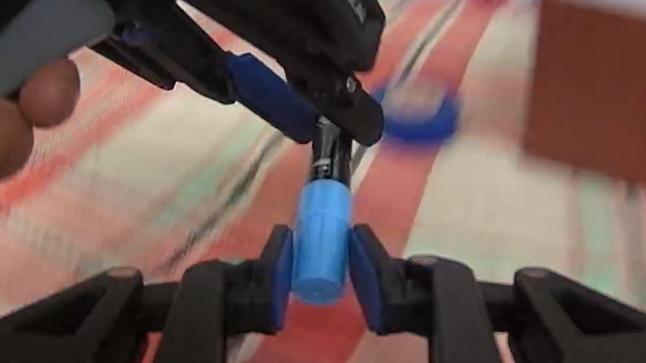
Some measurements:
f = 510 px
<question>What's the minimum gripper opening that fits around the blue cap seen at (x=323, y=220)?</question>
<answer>0.013 m</answer>
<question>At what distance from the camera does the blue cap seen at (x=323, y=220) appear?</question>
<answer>0.130 m</answer>
